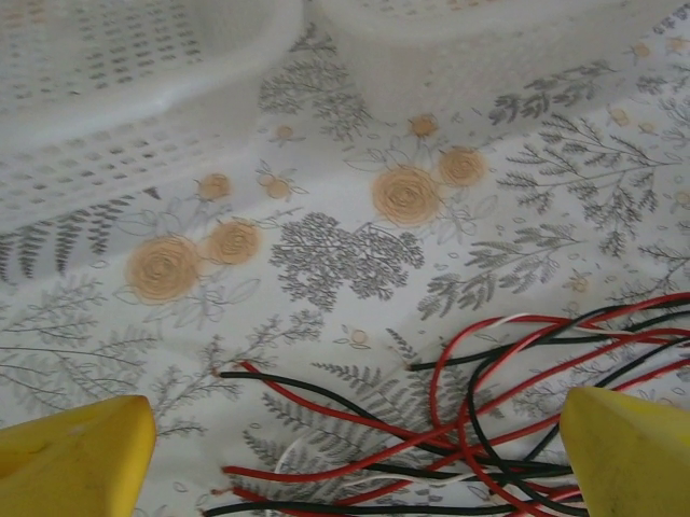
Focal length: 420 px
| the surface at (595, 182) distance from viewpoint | 261 millimeters |
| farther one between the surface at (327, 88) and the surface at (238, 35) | the surface at (327, 88) |
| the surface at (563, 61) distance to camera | 264 millimeters |
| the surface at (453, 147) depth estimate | 269 millimeters |
